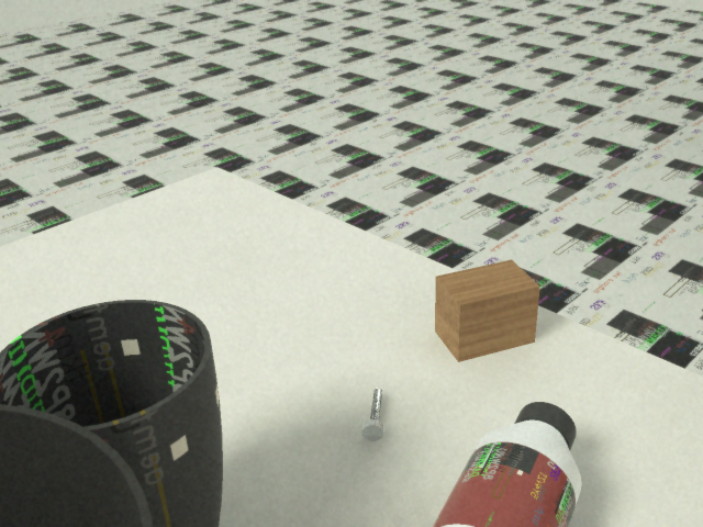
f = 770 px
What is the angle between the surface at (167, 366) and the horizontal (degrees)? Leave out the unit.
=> 87
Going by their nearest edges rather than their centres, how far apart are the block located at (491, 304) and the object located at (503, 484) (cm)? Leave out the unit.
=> 8.4
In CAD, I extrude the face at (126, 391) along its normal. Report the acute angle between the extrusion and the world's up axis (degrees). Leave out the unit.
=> 86
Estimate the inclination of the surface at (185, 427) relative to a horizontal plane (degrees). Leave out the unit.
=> 89
